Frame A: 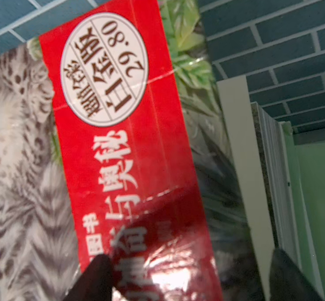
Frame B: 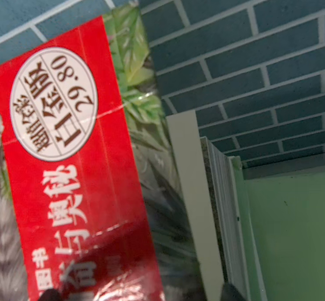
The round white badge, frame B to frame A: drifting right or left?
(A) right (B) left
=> A
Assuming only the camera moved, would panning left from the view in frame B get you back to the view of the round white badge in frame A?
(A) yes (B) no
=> A
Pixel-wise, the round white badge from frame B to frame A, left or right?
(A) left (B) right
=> B
